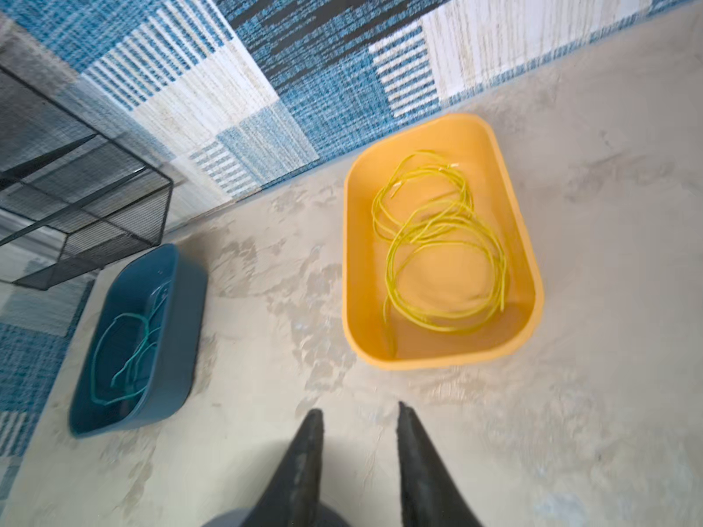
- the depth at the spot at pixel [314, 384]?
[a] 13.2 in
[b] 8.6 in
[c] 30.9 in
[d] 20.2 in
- [a] 13.2 in
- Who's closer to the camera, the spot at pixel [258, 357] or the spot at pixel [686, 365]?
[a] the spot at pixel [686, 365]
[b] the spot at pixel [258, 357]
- [a] the spot at pixel [686, 365]
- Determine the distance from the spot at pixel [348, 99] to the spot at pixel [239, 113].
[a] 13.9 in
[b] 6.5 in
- [b] 6.5 in
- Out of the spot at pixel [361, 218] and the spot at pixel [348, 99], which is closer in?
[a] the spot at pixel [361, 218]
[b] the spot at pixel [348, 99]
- [a] the spot at pixel [361, 218]
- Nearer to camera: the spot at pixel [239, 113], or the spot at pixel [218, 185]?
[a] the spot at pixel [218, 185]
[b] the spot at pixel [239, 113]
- [b] the spot at pixel [239, 113]
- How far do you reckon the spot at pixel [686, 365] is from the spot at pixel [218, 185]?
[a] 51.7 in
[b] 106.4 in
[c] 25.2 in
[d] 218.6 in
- [c] 25.2 in
